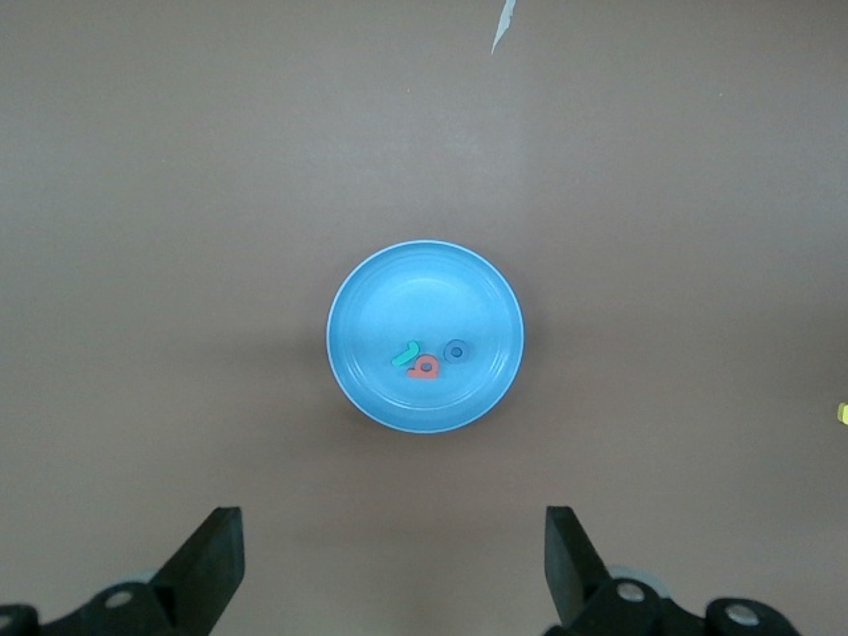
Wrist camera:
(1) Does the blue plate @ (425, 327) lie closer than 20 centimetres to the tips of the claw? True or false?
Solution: False.
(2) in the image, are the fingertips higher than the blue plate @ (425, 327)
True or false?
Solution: False.
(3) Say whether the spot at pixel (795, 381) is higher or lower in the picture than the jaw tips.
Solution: Higher.
